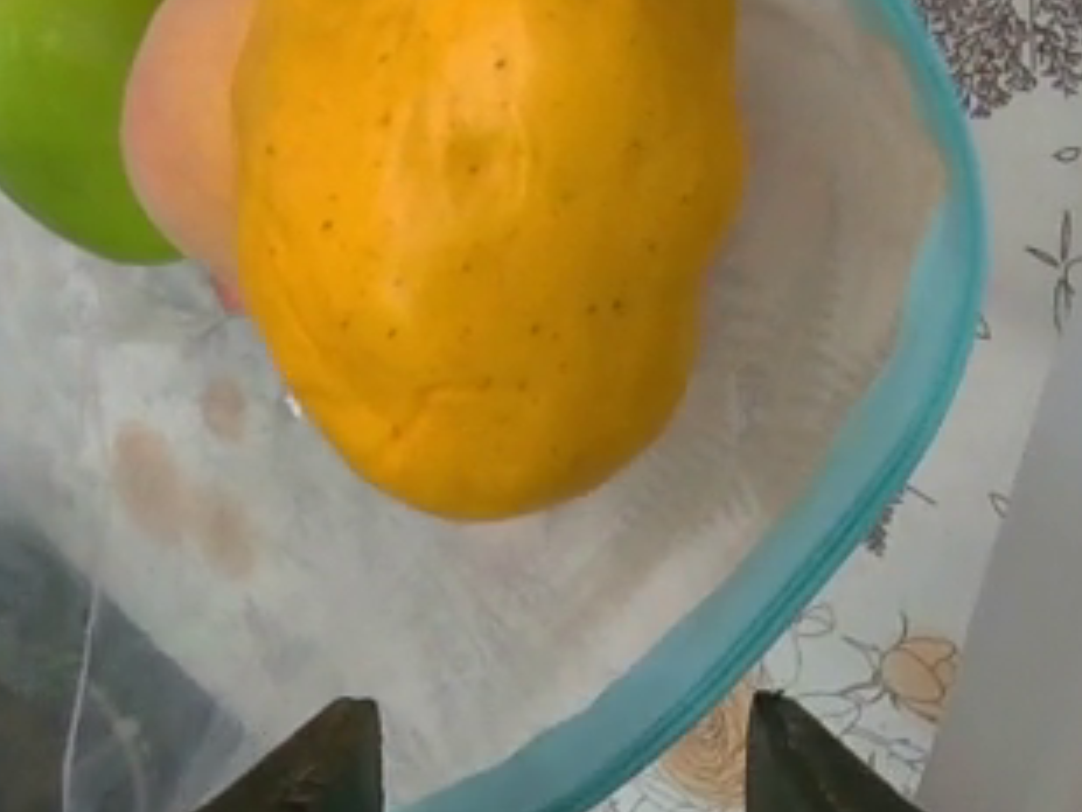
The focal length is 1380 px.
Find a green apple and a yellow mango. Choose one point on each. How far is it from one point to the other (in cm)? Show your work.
Green apple: at (33, 57), depth ≈ 27.3 cm
Yellow mango: at (484, 82), depth ≈ 14.2 cm
Difference in the image plane ≈ 11.1 cm
Depth difference = 27.3 - 14.2 = 13.1 cm
Total distance = sqrt(difference in the image plane^2 + depth difference^2) = sqrt(11.1^2 + 13.1^2) = 17.2 cm
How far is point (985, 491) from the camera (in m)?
0.24
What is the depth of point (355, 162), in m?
0.15
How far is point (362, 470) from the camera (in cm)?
17.1
